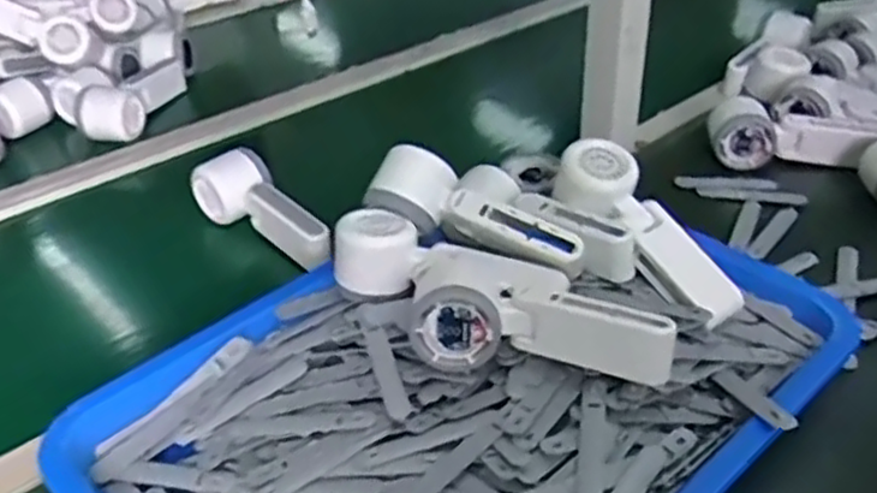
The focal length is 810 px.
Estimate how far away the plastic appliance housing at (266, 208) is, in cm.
70.3
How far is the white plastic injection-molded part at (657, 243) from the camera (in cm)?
59.0
